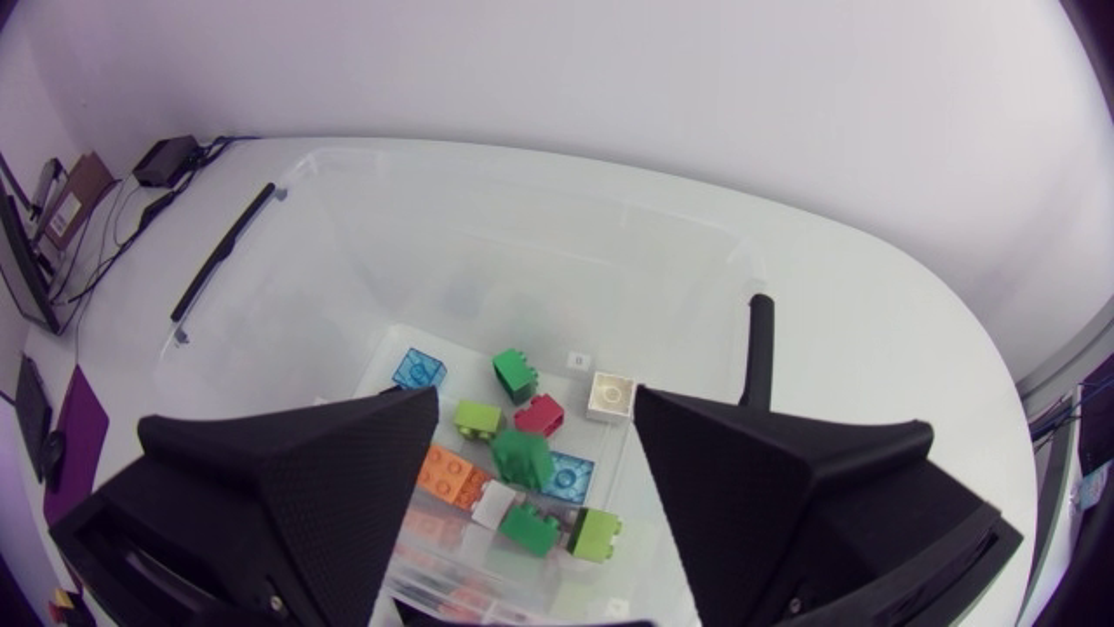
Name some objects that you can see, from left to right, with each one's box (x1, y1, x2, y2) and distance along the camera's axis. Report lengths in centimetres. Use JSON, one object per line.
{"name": "clear plastic bin", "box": [155, 148, 755, 624], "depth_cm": 28.5}
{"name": "blue toy brick", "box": [392, 348, 447, 388], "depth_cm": 29.9}
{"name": "orange toy brick", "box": [418, 444, 491, 510], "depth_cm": 23.6}
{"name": "lime green toy brick", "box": [454, 401, 503, 441], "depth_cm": 26.8}
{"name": "white toy brick", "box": [472, 479, 519, 529], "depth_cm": 23.5}
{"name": "lime green toy brick", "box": [491, 428, 555, 491], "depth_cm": 24.2}
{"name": "lime green toy brick", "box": [493, 348, 538, 404], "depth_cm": 28.9}
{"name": "lime green toy brick", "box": [500, 503, 560, 557], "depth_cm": 20.0}
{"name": "red toy brick", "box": [513, 394, 564, 437], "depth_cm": 26.8}
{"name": "blue toy brick", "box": [541, 451, 595, 505], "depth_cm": 25.0}
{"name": "lime green toy brick", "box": [567, 509, 621, 563], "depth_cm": 19.5}
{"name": "white toy brick", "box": [587, 371, 635, 423], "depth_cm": 28.6}

